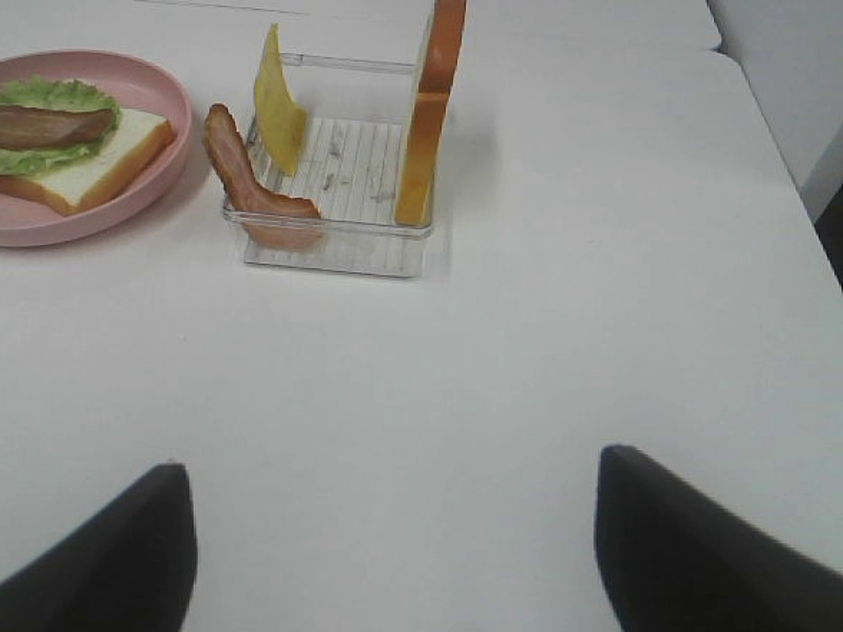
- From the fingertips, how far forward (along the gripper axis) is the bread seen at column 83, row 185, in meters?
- approx. 0.383 m
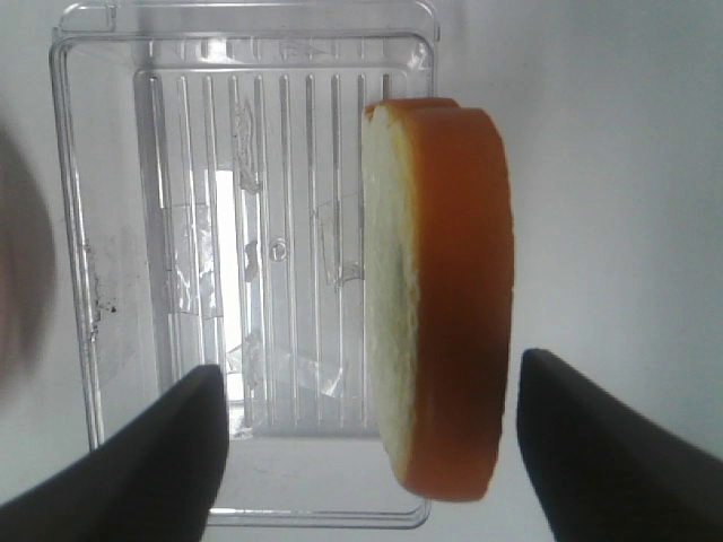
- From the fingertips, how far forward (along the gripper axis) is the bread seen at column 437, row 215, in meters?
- approx. 0.007 m
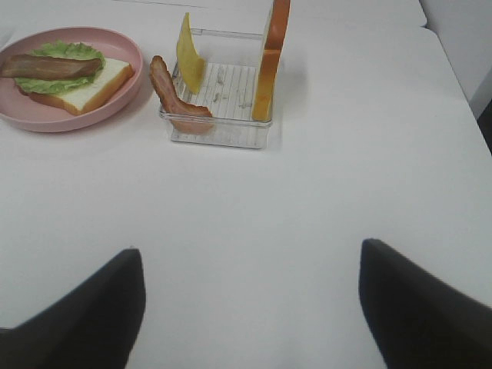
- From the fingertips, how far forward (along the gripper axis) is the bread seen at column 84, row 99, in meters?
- approx. 0.383 m
